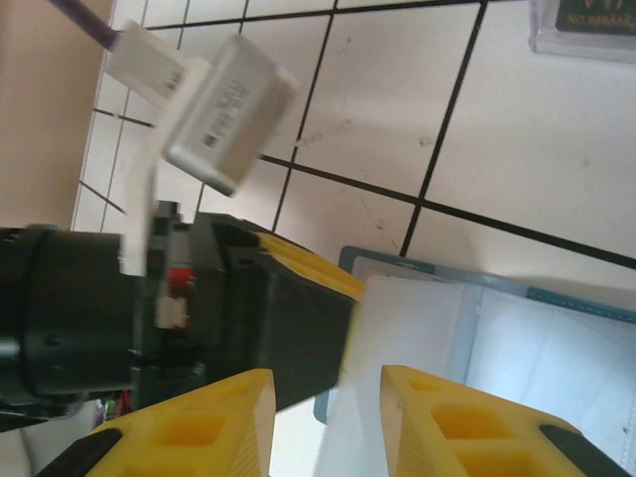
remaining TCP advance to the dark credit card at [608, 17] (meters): 0.095
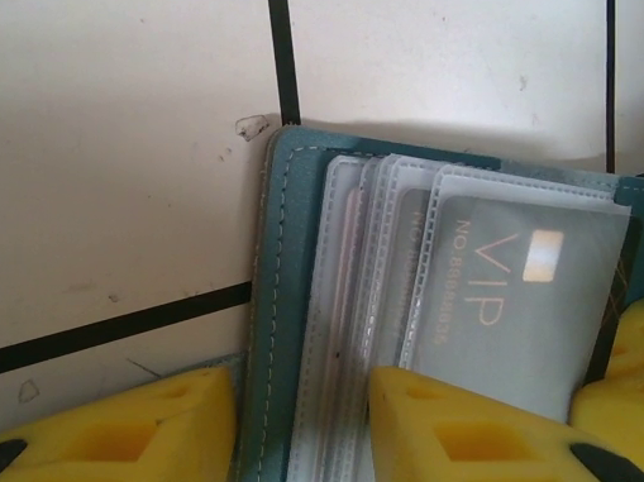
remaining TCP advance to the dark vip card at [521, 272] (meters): 0.019
